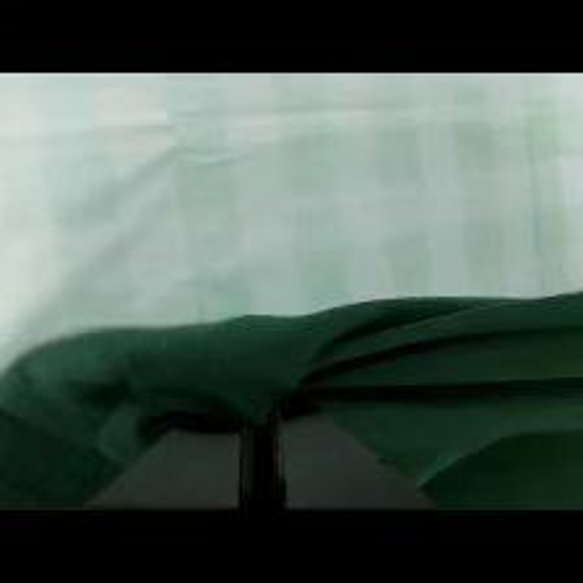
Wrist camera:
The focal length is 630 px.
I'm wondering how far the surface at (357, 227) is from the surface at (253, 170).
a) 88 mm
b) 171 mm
a
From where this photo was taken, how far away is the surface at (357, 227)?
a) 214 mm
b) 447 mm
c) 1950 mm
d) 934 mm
b
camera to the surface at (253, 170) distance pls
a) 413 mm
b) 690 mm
a
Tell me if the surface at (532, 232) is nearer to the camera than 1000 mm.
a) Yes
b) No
a
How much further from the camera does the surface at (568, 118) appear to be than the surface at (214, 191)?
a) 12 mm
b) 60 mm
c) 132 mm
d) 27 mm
c
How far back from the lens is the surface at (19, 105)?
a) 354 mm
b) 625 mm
a
